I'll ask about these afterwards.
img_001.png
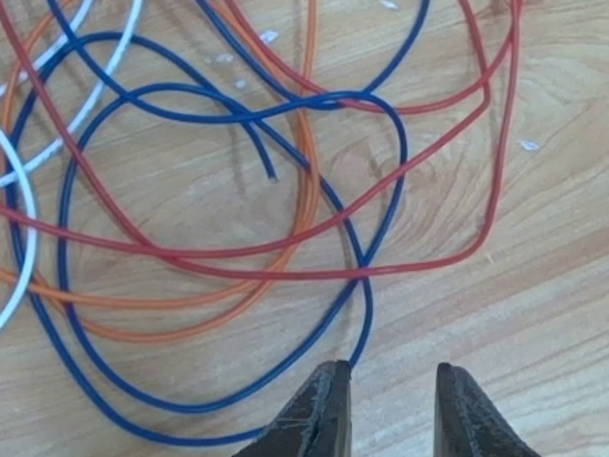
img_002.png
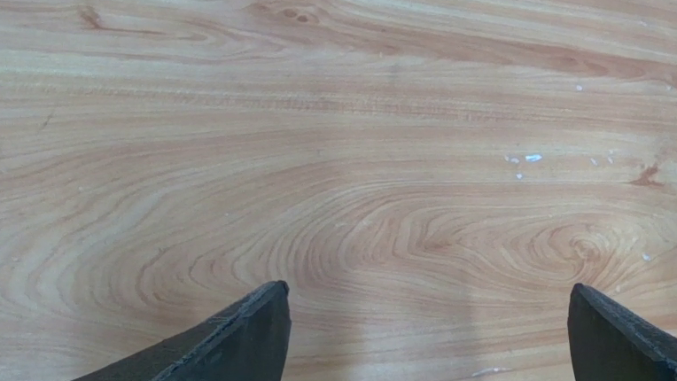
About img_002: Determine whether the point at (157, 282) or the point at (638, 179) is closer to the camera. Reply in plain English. Closer: the point at (157, 282)
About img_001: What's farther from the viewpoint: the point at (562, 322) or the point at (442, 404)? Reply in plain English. The point at (562, 322), I'd say.
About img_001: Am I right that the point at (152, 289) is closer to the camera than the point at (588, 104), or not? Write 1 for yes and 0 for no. 1
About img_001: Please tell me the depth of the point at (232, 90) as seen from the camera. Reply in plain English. The depth is 23.5 cm.
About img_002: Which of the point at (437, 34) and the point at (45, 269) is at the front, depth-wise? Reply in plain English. The point at (45, 269) is closer to the camera.
